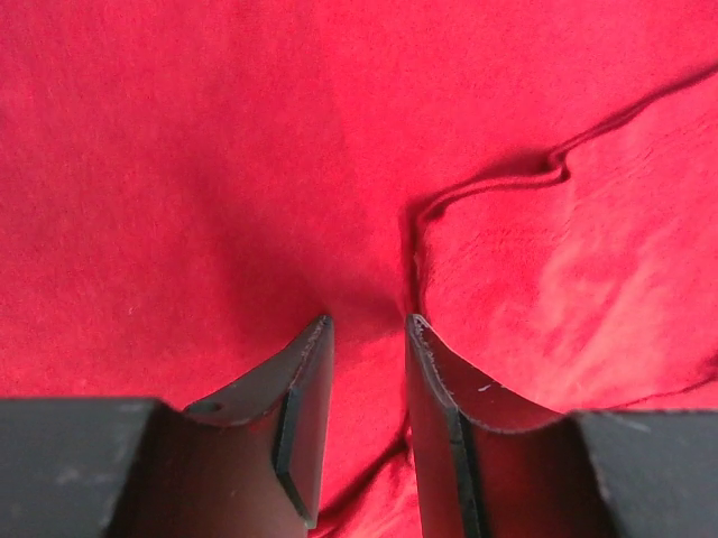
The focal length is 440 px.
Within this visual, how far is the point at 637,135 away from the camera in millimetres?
180

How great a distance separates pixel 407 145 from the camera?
142mm

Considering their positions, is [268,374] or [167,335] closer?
[268,374]

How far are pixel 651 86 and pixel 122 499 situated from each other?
0.710ft

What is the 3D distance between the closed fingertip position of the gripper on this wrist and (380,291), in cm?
1.4

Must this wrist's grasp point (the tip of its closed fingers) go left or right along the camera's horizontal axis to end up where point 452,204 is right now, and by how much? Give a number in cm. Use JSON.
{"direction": "right", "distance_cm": 3.0}

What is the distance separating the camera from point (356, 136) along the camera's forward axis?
0.440ft

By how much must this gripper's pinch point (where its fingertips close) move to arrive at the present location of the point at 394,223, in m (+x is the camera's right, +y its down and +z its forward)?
(0.009, -0.035, 0.000)

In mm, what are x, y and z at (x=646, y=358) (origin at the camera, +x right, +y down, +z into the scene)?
(152, 48, 234)

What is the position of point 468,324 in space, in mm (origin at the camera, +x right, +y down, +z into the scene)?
(42, 22, 176)

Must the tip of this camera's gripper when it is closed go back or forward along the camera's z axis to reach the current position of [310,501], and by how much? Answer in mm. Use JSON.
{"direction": "back", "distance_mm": 59}

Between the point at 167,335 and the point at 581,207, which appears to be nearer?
the point at 167,335

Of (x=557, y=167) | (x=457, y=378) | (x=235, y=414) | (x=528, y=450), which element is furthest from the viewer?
(x=557, y=167)

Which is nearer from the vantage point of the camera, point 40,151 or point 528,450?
point 528,450

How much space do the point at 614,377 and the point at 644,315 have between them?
0.036 m

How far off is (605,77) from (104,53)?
6.55 inches

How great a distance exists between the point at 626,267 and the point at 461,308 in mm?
92

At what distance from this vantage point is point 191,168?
0.388 feet

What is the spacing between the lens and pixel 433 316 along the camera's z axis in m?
0.167

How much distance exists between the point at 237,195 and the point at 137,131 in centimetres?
3.0

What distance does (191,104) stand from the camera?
0.372ft

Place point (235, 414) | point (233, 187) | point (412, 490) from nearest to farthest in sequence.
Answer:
point (235, 414) < point (233, 187) < point (412, 490)

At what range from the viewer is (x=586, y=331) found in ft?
0.684

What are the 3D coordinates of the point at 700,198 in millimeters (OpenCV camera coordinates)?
(161, -34, 208)

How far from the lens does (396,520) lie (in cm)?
20.2

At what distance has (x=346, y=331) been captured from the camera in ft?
0.510

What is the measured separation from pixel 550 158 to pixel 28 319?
17.7 centimetres
